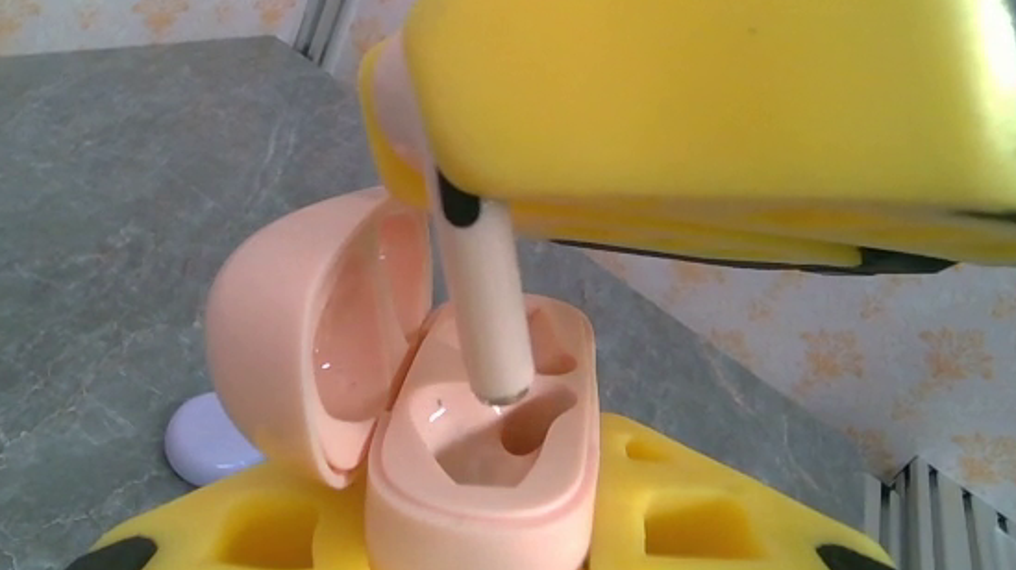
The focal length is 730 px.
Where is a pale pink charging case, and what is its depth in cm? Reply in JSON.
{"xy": [339, 376], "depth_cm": 7.0}
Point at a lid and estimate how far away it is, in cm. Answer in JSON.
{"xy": [319, 306], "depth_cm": 6.0}
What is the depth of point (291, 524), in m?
0.068
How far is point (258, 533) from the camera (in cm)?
6.8
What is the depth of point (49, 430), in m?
0.327
